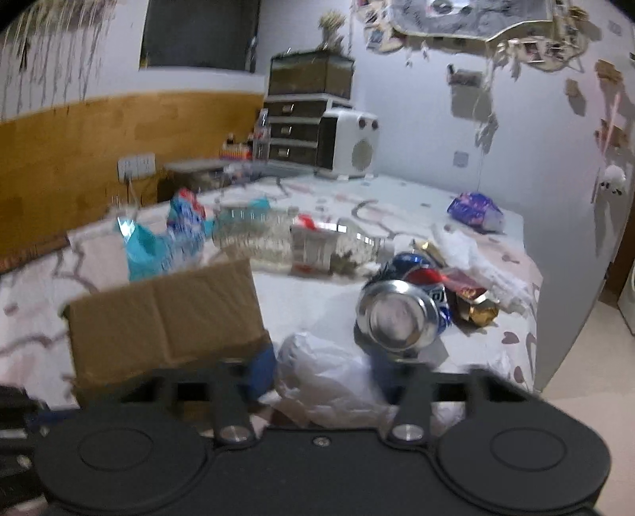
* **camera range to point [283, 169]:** 105.5 cm.
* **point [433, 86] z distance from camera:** 87.9 cm.
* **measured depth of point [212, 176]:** 98.2 cm.
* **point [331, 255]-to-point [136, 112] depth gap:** 53.0 cm.
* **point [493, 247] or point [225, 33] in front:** Point [493, 247].
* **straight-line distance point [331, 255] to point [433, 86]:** 95.3 cm.
